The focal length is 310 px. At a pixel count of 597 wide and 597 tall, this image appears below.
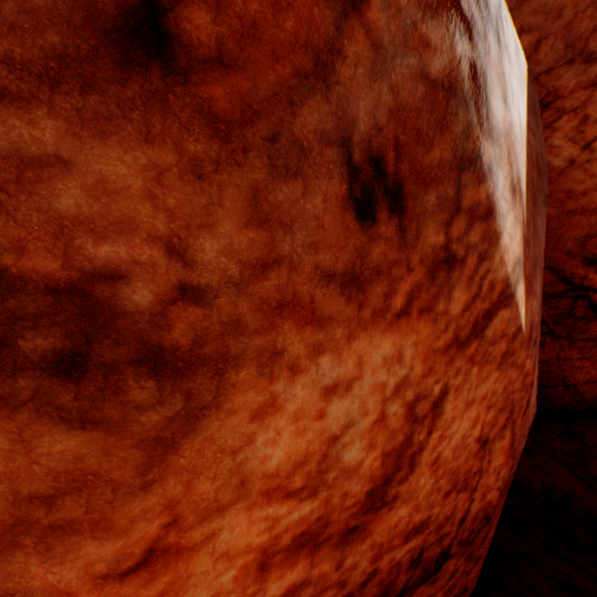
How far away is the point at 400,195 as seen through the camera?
1.66 m

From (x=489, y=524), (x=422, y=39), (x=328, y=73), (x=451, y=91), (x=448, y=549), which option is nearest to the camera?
(x=328, y=73)

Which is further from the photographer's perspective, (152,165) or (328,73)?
(328,73)

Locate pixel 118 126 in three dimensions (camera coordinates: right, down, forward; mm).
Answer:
(-621, -594, 1083)

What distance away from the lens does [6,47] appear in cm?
98

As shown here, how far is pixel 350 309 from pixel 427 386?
3.49ft

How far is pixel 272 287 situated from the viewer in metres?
1.40

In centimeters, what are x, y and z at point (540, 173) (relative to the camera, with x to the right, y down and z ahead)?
(303, -156, 387)

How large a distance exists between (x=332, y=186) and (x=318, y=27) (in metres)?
0.58

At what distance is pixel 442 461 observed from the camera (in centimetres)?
269

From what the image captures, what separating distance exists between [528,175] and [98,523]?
14.5 feet

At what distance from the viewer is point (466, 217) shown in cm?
200

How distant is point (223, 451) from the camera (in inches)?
58.3

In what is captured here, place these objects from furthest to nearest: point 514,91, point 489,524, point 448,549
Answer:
point 489,524, point 448,549, point 514,91

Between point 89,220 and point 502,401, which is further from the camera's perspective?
point 502,401

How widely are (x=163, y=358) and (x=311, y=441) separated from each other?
3.29 ft

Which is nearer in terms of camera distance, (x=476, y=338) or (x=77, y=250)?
(x=77, y=250)

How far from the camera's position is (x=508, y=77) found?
2545mm

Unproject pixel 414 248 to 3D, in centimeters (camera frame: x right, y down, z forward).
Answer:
(68, -29, 182)

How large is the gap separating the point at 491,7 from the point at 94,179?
2.77 meters

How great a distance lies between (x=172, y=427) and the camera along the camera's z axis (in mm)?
1312

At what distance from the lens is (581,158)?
5.51m

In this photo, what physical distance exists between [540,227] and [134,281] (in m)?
4.50
